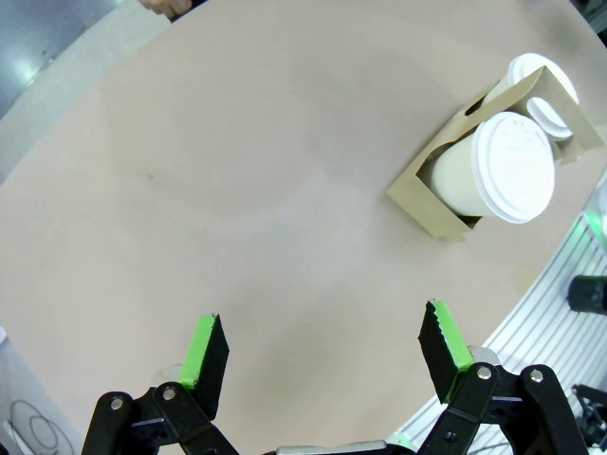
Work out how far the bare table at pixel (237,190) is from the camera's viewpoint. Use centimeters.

about 38.6 cm

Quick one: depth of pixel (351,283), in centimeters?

about 38.8 cm

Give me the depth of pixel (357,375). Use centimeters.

about 38.0 cm

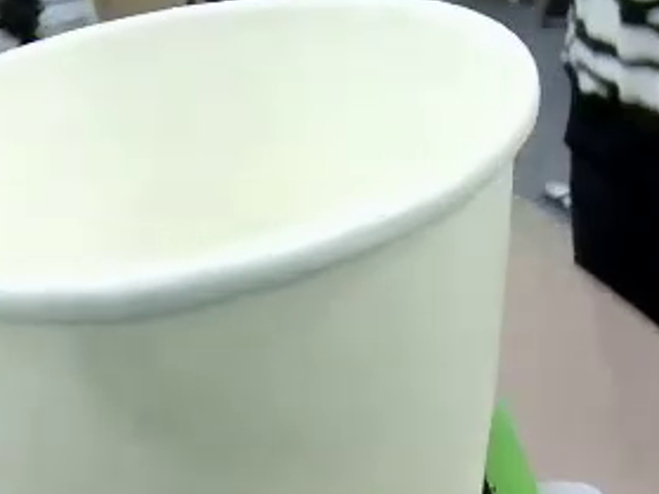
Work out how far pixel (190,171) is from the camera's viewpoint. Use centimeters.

about 13.8 cm

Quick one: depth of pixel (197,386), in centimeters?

about 6.8 cm

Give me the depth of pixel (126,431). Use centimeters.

about 7.1 cm

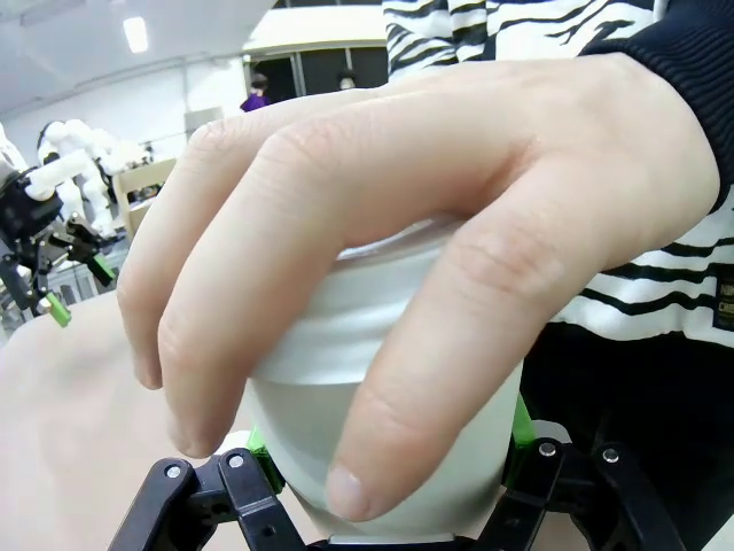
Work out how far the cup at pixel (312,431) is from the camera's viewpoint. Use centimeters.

about 8.9 cm

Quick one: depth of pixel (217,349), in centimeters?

about 7.4 cm

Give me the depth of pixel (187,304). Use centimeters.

about 7.4 cm

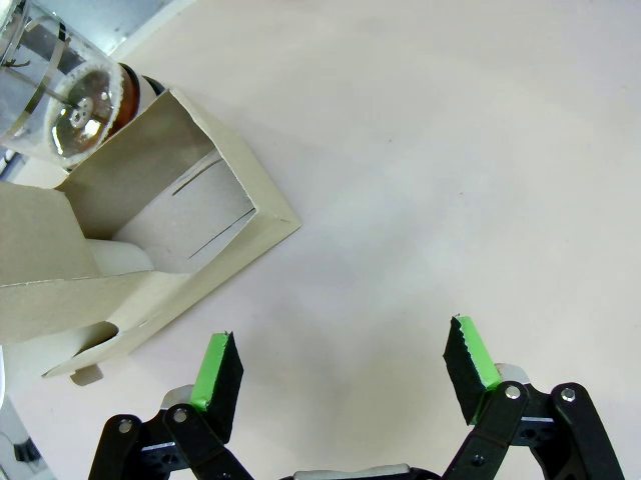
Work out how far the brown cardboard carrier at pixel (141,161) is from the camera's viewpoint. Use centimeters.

about 20.2 cm

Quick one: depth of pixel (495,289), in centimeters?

about 22.1 cm

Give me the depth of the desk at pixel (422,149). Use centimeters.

about 23.3 cm

